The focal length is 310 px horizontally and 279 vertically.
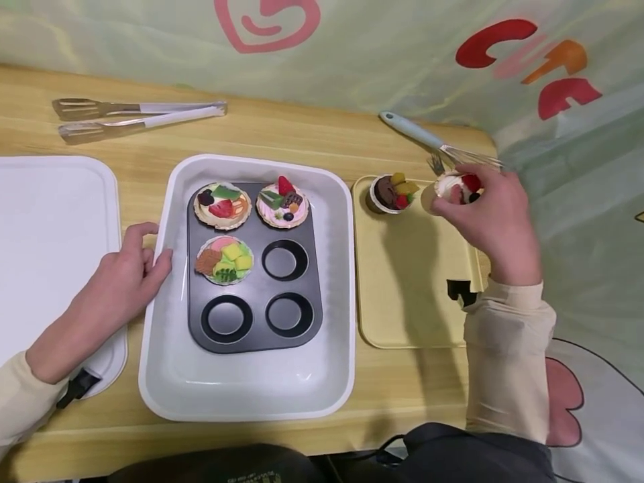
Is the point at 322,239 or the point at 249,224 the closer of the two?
the point at 249,224

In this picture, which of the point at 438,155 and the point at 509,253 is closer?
the point at 509,253

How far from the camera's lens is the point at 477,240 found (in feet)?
1.154

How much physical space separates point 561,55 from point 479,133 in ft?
0.603

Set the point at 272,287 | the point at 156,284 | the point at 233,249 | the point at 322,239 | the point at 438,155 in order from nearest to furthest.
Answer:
1. the point at 156,284
2. the point at 233,249
3. the point at 272,287
4. the point at 322,239
5. the point at 438,155

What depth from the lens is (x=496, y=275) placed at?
34.8 cm

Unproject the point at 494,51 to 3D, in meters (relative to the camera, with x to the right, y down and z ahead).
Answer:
(0.227, -0.282, 0.458)

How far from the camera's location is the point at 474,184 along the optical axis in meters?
0.424

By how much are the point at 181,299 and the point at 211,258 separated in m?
0.082

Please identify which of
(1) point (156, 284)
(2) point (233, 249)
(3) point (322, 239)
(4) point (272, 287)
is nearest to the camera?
(1) point (156, 284)

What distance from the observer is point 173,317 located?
0.384 meters

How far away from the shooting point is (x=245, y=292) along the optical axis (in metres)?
0.413

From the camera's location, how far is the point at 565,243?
52.2cm

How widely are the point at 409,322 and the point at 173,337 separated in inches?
13.82

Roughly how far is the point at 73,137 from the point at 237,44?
0.887ft

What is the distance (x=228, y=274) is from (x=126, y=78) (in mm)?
378

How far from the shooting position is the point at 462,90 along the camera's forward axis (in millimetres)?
552

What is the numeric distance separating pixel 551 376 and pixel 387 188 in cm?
41.2

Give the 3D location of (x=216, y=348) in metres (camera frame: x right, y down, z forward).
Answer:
(-0.134, 0.150, 0.382)

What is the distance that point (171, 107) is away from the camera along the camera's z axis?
1.476 feet

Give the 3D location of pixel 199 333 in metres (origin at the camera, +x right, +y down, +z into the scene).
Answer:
(-0.152, 0.127, 0.374)

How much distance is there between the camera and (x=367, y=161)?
564 millimetres

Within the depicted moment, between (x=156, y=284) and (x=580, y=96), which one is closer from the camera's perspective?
(x=156, y=284)
